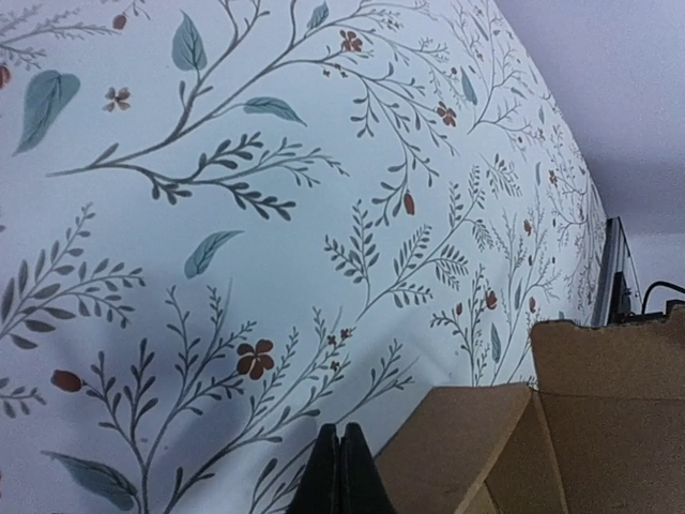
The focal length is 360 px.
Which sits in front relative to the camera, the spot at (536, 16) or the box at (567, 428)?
The box at (567, 428).
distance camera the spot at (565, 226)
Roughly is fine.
296 millimetres.
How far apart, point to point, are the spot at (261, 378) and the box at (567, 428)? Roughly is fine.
119 millimetres.
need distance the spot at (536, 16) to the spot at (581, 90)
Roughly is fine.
114 millimetres.
